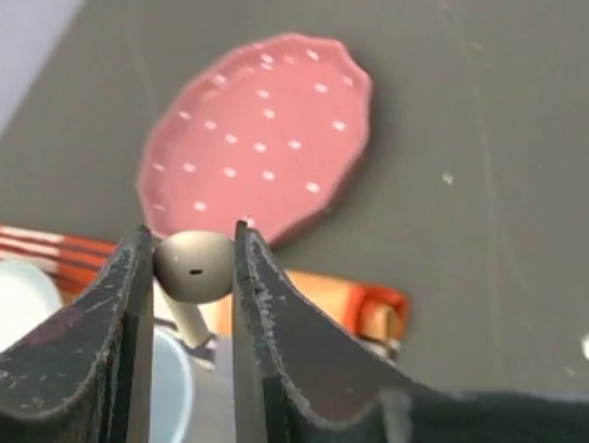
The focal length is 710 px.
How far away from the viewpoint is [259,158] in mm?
526

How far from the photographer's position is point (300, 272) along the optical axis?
470 millimetres

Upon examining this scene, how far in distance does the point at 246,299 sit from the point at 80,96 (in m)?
0.653

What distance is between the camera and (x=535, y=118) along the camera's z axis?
17.53 inches

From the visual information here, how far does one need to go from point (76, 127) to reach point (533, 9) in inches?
16.87

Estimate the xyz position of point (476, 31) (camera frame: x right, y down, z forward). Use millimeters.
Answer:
(127, -134, 503)

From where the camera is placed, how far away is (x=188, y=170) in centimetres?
55.5

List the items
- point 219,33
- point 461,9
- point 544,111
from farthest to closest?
point 219,33
point 461,9
point 544,111

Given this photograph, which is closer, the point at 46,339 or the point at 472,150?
the point at 46,339

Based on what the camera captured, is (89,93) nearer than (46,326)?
No

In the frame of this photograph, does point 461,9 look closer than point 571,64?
No

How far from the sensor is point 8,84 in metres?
0.807

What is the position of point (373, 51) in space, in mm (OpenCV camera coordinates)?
(60, -130, 541)

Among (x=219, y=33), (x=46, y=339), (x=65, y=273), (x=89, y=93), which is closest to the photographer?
(x=46, y=339)

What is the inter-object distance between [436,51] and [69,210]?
34.0cm

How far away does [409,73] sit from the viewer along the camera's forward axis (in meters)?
0.512

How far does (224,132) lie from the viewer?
0.557m

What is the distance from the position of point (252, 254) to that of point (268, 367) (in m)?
0.046

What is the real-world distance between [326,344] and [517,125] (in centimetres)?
38.9

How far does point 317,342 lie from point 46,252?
0.529 metres

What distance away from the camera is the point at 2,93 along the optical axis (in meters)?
0.802

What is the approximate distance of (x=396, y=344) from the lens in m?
0.413

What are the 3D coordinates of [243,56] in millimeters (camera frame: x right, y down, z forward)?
(-43, -137, 579)
